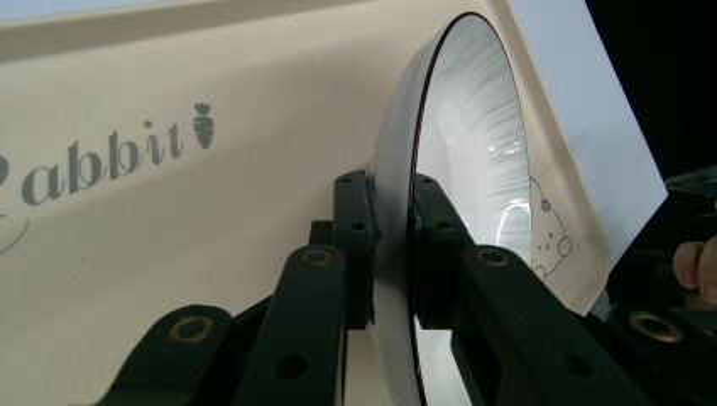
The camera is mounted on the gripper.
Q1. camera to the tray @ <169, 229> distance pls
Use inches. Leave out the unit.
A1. 5.7

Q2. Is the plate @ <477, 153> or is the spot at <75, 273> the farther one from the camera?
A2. plate @ <477, 153>

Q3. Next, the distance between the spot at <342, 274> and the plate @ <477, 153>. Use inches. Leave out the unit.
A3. 5.8

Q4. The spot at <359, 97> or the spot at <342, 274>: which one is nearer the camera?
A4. spot at <342, 274>

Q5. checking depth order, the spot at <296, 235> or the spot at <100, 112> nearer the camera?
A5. spot at <100, 112>

